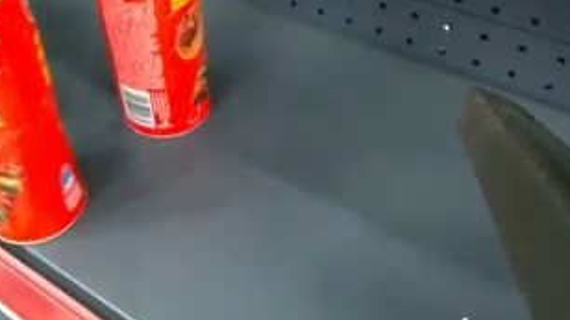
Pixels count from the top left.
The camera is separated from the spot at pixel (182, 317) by 0.34 meters.
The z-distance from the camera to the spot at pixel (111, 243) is 0.36 meters.
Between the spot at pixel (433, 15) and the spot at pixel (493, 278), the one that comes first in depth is the spot at pixel (493, 278).
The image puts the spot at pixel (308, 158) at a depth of 0.42 meters.
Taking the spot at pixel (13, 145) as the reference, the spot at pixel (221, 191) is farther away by 0.11 meters.
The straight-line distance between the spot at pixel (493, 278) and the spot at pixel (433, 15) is 0.19 meters.
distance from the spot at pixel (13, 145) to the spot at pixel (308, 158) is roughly 0.20 meters
